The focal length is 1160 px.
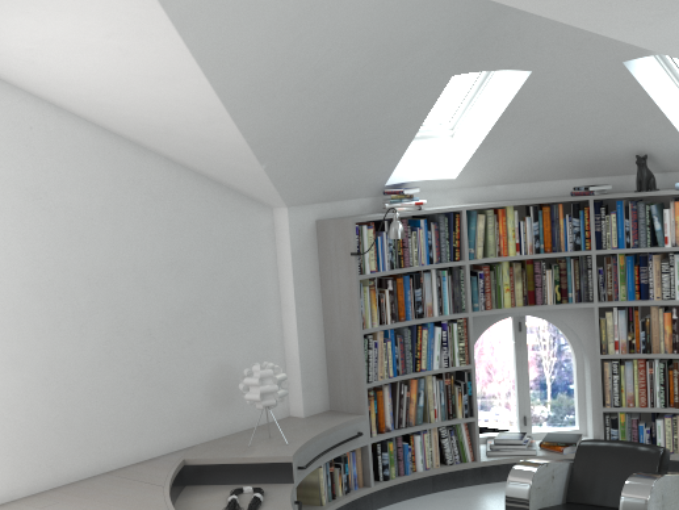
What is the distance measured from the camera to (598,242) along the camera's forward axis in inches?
338

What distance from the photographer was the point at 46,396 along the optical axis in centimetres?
666

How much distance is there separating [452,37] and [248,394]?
250 centimetres

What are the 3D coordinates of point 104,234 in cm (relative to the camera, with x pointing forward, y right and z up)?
(698, -143, 13)

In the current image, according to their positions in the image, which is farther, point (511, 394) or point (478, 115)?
point (511, 394)

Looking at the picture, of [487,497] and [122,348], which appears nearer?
[122,348]

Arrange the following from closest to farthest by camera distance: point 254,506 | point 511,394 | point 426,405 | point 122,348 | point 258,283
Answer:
point 254,506 → point 122,348 → point 258,283 → point 426,405 → point 511,394

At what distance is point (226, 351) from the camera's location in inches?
305

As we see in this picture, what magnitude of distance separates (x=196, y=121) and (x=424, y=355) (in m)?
2.78

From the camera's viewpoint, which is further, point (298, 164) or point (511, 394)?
point (511, 394)

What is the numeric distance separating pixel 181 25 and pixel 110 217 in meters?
2.02

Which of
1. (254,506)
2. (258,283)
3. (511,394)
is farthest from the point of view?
(511,394)

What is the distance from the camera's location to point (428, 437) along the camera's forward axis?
28.0ft

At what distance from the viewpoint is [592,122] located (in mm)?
8204

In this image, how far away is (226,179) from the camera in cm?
760

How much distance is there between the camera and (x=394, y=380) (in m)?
8.28

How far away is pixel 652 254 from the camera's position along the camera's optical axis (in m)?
8.53

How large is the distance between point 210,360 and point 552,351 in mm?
19049

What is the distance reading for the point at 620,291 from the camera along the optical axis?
8.60m

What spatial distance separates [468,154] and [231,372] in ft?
7.64

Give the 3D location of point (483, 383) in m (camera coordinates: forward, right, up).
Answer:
(25.15, 3.07, -2.74)

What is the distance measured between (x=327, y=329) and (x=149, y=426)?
5.27 ft

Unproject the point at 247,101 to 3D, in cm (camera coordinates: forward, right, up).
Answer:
(631, -50, 82)
